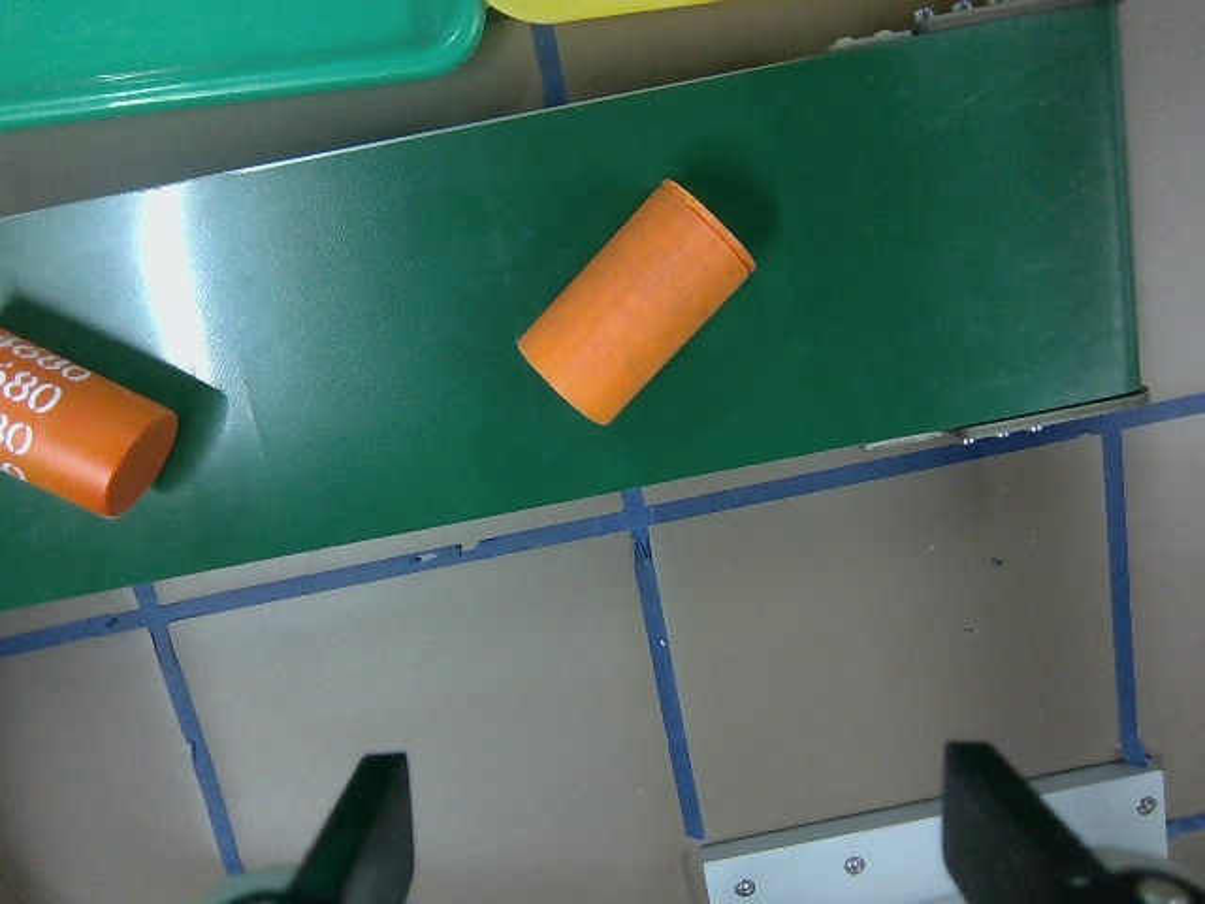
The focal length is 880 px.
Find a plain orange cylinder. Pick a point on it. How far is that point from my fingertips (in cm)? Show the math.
Where the fingertips would meet: pixel (670, 767), depth: about 16.0 cm
Plain orange cylinder: pixel (667, 272), depth: about 31.0 cm
Ahead = object depth - fingertip depth = 31.0 - 16.0 = 15.0 cm
Right of the fingertips: about 1.0 cm
Down from the fingertips: about -12.1 cm
Straight-line distance = sqrt(ahead^2 + right^2 + down^2) = sqrt(15.0^2 + 1.0^2 + (-12.1)^2) = 19.3 cm
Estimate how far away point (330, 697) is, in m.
0.443
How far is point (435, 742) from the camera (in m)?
0.451
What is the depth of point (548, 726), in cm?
45.1
